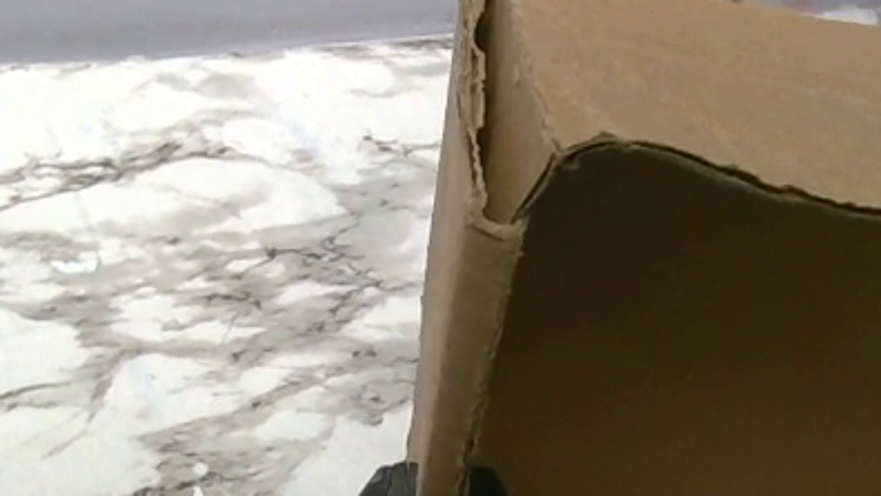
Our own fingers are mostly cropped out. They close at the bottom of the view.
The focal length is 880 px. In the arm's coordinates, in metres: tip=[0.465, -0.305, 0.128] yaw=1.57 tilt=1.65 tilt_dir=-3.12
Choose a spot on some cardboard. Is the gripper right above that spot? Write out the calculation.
Cardboard: at (806, 301)
Going straight down, the gripper lands at: (439, 488)
Error right in the picture ≈ 0.064 m
Error up in the picture ≈ 0.034 m
Picture right, in the arm's axes = (cos(yaw), sin(yaw)) = (cos(1.57), sin(1.57)) = (0.001, 1.000)
Picture up, in the arm's axes = (-sin(yaw), cos(yaw)) = (-1.000, 0.001)
Move = error right × picture right + error up × picture up = 0.064 × (0.001, 1.000) + 0.034 × (-1.000, 0.001) = (-0.034, 0.064) m
New position = tip + move = (0.465, -0.305) + (-0.034, 0.064) = (0.431, -0.241) m
Distance to move = √((-0.034)² + 0.064²) = 0.072 m
Lined up (within 0.02 m)? 0.072 ≥ 0.02, so no
